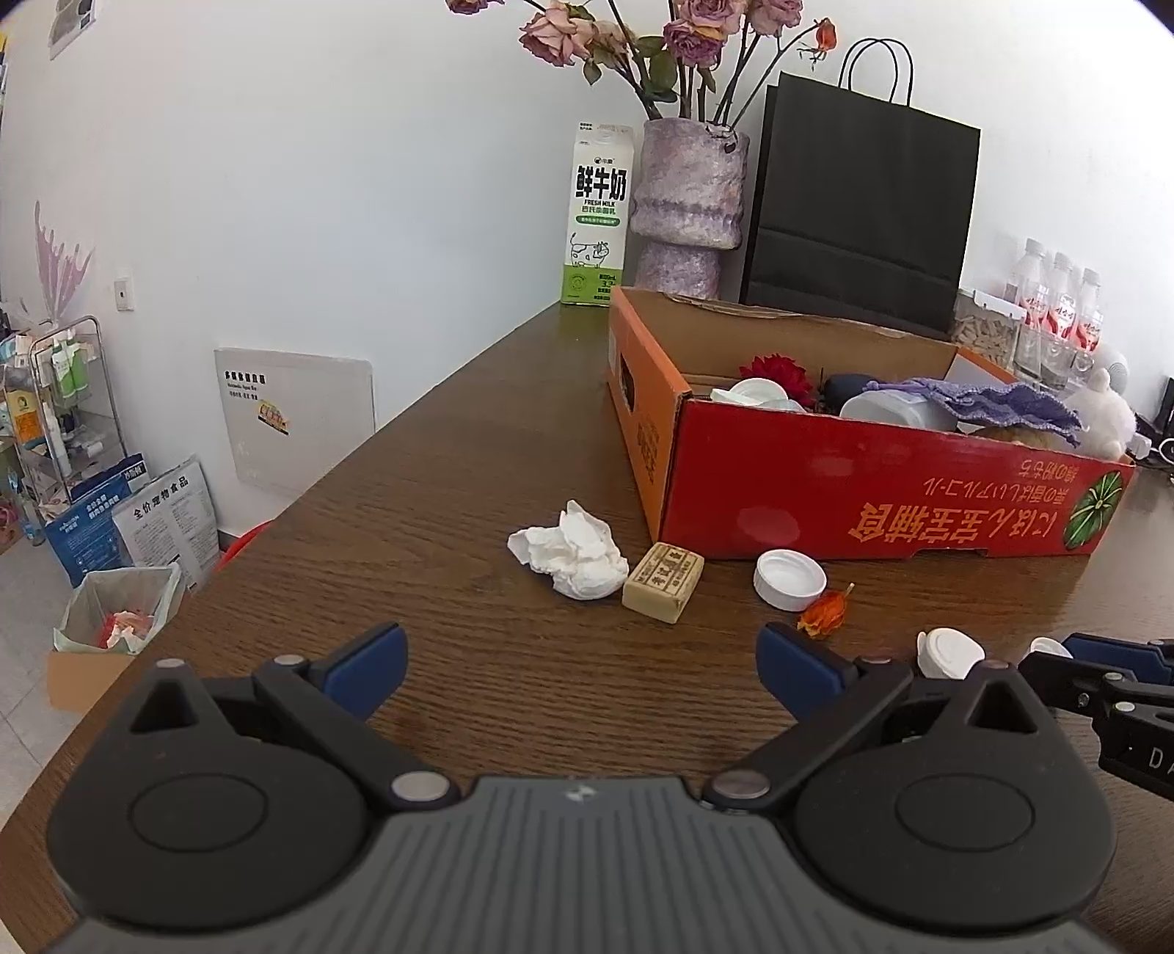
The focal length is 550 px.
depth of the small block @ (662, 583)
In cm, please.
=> Approximately 19.6 centimeters.
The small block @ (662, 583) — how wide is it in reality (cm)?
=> Approximately 2.3 centimeters.
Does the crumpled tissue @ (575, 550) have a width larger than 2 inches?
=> No.
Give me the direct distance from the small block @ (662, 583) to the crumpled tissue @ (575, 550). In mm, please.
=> Approximately 34 millimeters.
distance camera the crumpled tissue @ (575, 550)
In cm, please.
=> Approximately 19.7 centimeters.
